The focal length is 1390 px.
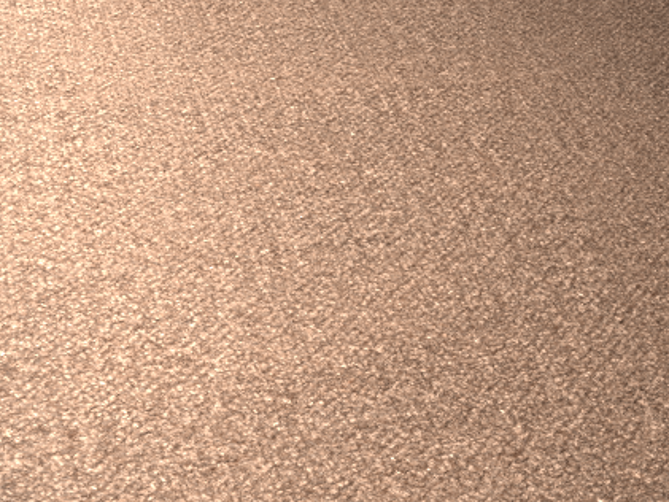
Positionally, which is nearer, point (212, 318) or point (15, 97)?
point (212, 318)

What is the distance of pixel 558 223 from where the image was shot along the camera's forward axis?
288 cm

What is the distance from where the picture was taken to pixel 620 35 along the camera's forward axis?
358cm

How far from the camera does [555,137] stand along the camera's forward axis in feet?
10.3

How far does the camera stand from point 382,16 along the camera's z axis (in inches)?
140

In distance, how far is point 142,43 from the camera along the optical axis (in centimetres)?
336

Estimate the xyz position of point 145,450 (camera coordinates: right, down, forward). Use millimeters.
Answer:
(-296, 311, 2312)

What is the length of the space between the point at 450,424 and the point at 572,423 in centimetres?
21

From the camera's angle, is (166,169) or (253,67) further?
(253,67)

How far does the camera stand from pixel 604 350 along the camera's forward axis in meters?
2.57

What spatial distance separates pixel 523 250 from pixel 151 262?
73 centimetres

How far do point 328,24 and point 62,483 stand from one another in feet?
5.29

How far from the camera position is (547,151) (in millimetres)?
3099

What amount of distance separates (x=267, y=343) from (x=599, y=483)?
2.07 feet

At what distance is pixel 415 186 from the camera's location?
2.95 meters

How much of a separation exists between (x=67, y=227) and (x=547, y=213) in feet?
3.17

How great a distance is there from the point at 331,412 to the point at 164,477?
0.99ft

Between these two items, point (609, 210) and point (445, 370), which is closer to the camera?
point (445, 370)

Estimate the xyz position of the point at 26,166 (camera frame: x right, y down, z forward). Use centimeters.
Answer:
(-63, -18, 292)

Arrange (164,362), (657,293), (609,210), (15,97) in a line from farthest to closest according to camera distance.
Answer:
(15,97), (609,210), (657,293), (164,362)

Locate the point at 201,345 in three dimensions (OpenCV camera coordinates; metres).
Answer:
(-0.23, 0.16, 2.52)

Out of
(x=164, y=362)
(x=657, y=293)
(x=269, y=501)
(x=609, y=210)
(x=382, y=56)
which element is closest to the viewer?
(x=269, y=501)

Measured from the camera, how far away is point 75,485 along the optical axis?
225 centimetres
